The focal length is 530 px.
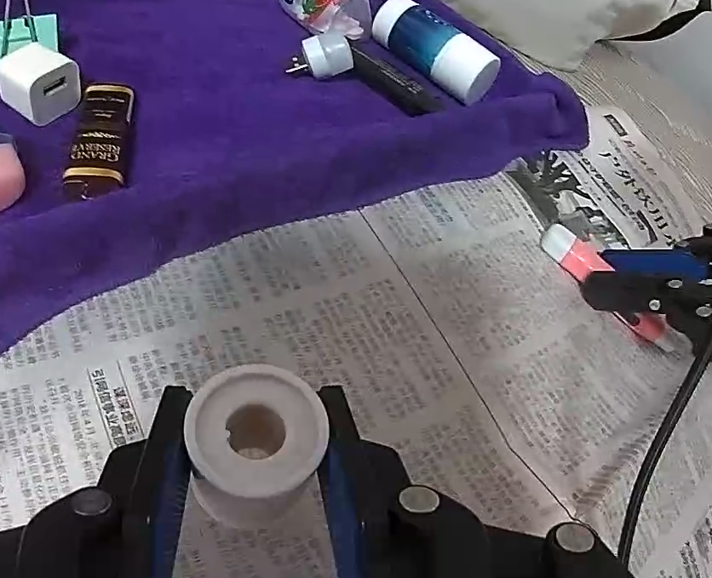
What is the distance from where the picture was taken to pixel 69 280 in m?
0.143

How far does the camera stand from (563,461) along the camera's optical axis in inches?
7.04

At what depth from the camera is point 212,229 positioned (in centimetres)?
17.3

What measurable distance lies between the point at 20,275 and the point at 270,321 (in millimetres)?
84

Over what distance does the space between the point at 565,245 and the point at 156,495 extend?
8.69 inches

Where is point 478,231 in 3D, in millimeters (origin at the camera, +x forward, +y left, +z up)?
(238, -57, 26)

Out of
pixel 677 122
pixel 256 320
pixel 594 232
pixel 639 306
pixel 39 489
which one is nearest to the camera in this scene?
pixel 39 489

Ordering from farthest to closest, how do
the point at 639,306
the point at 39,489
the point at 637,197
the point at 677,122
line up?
the point at 677,122, the point at 637,197, the point at 639,306, the point at 39,489

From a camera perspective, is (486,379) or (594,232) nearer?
(486,379)

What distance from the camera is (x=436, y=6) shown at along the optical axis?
308mm

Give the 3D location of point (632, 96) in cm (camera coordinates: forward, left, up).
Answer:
(43.9, -28.0, 18.0)

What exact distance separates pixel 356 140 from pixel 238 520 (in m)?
0.137

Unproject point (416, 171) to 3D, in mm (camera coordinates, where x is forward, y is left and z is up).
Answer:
(226, -28, 51)

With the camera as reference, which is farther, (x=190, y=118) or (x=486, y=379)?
(x=190, y=118)

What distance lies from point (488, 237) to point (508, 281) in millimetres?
24

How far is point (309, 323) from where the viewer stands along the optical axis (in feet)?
0.597

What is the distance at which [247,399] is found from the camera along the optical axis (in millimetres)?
99

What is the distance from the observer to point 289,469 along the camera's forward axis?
3.65 inches

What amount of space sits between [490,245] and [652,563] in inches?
6.19

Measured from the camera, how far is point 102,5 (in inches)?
9.81

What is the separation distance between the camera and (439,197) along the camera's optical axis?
243 mm

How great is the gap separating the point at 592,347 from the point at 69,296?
8.36 inches

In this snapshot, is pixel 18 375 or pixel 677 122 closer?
pixel 18 375
